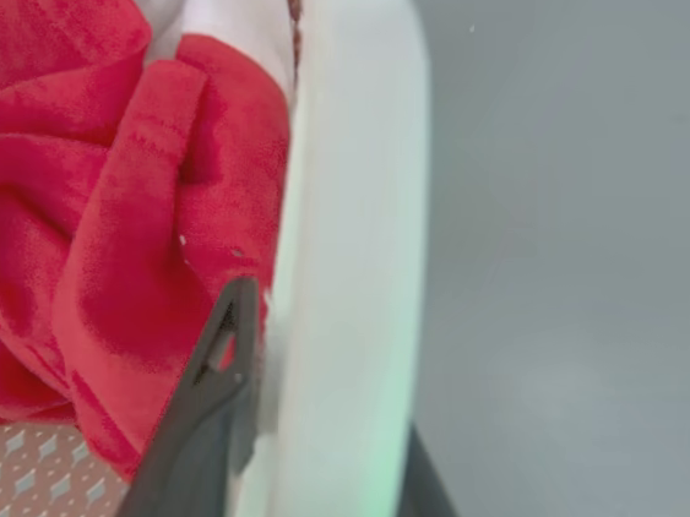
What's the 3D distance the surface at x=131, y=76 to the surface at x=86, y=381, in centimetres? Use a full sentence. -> The segment joining the surface at x=131, y=76 and the surface at x=86, y=381 has a length of 7.8 cm.
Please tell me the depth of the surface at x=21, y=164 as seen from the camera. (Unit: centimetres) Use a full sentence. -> The surface at x=21, y=164 has a depth from the camera of 13.9 cm.
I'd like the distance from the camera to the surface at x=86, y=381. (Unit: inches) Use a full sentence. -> The estimated depth of the surface at x=86, y=381 from the camera is 5.1 in.
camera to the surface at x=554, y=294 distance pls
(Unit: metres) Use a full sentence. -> The range from the camera to the surface at x=554, y=294 is 0.238 m.
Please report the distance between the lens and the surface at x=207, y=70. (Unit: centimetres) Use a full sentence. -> The surface at x=207, y=70 lies at roughly 15.3 cm from the camera.
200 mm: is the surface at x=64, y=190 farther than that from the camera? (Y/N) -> N
